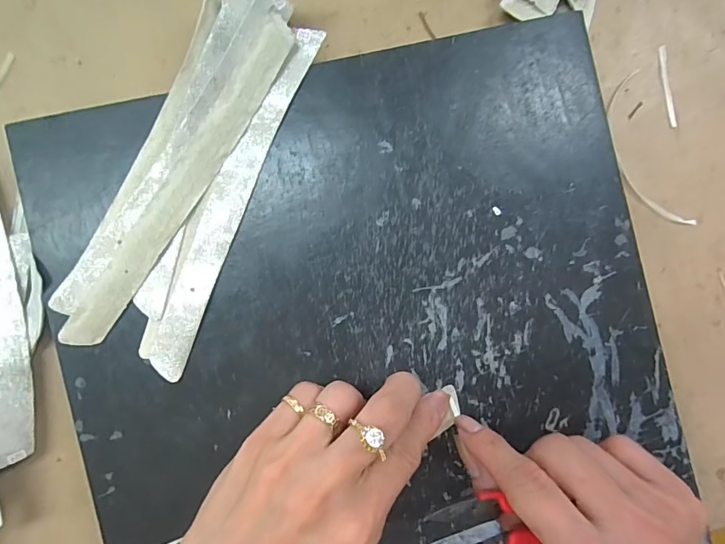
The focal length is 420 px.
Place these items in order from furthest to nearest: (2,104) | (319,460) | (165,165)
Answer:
(2,104), (165,165), (319,460)

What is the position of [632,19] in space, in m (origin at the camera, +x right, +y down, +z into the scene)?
(0.160, -0.150, 0.248)

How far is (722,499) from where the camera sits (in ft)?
0.80

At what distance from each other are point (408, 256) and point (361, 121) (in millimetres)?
76

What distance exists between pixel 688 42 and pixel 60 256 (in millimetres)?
372

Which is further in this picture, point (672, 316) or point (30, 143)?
point (672, 316)

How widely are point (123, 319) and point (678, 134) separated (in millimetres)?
331

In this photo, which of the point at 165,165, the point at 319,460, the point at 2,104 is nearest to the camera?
the point at 319,460

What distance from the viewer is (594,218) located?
0.729 feet

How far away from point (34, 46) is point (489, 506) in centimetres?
33.8

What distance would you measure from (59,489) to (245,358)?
137 mm

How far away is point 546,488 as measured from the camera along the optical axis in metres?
0.17

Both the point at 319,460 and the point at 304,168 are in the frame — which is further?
the point at 304,168

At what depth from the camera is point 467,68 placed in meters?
0.22

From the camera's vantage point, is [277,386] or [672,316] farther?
[672,316]

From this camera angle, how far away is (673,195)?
24.7 centimetres

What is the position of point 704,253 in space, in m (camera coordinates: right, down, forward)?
(0.204, -0.011, 0.248)

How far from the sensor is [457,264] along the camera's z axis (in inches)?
8.70

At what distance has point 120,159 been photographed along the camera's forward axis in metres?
0.22

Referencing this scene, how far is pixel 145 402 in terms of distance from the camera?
216mm

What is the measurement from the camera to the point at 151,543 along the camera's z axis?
215 mm

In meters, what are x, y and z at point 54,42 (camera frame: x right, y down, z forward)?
(-0.174, -0.130, 0.236)

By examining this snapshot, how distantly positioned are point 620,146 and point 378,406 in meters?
0.21
